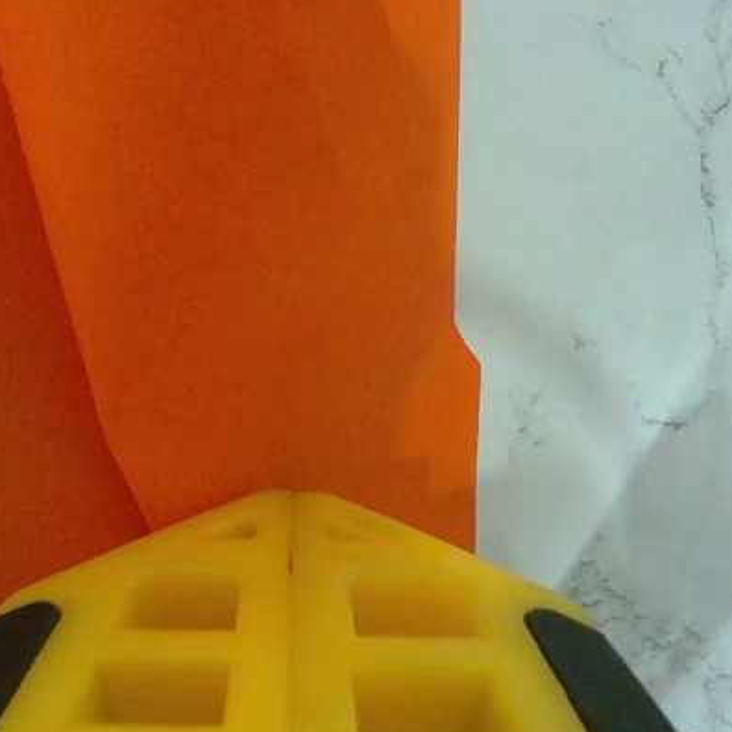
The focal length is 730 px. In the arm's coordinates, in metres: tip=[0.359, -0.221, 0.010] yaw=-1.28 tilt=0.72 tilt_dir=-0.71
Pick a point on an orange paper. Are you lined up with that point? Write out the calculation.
Orange paper: at (226, 41)
Where the gripper would land if lowered straight down: (291, 531)
Error right in the image ≈ -0.012 m
Error up in the image ≈ 0.059 m
Image right, in the arm's axes = (cos(yaw), sin(yaw)) = (cos(-1.28), sin(-1.28)) = (0.287, -0.958)
Image up, in the arm's axes = (-sin(yaw), cos(yaw)) = (0.958, 0.287)
Move = error right · image right + error up · image up = -0.012 · (0.287, -0.958) + 0.059 · (0.958, 0.287) = (0.053, 0.028) m
Target = tip + move = (0.359, -0.221) + (0.053, 0.028) = (0.412, -0.193) m
Distance to move = √(0.053² + 0.028²) = 0.060 m
Lined up (within 0.02 m)? 0.060 ≥ 0.02, so no
